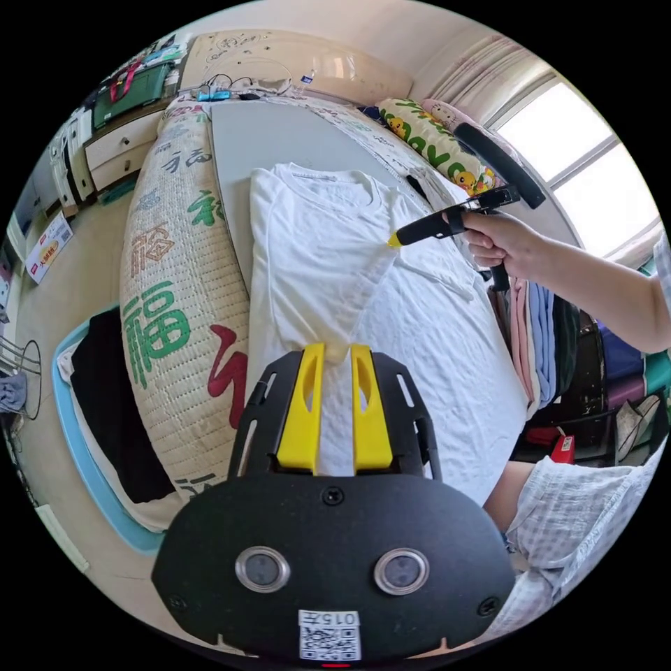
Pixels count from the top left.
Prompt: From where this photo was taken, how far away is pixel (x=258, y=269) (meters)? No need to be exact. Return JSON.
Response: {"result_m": 0.18}

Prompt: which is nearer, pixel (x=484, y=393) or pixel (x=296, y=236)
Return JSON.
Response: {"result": "pixel (x=296, y=236)"}

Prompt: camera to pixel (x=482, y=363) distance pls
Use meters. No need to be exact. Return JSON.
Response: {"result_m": 0.29}

